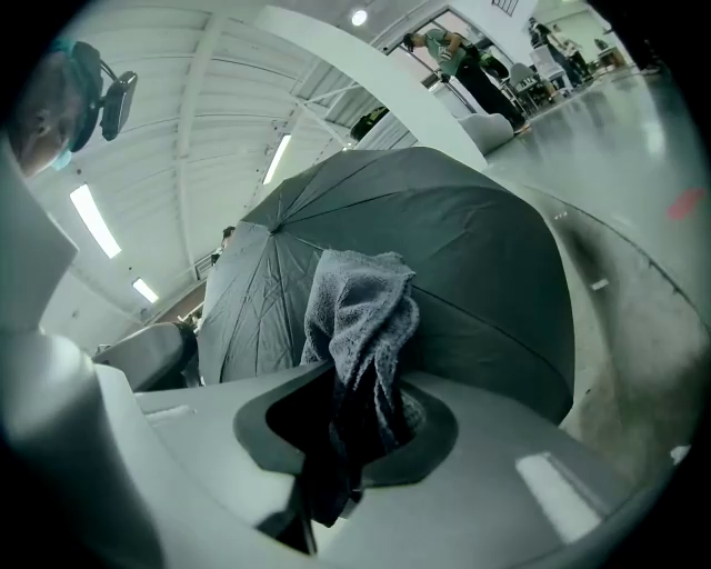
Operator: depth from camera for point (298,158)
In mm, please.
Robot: 3628 mm
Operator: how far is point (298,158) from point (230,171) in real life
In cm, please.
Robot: 189.8 cm
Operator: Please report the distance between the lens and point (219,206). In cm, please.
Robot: 284.8 cm
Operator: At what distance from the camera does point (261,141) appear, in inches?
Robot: 90.0 in
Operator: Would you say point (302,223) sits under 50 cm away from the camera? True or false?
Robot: True
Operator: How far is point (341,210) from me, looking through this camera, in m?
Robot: 0.194 m
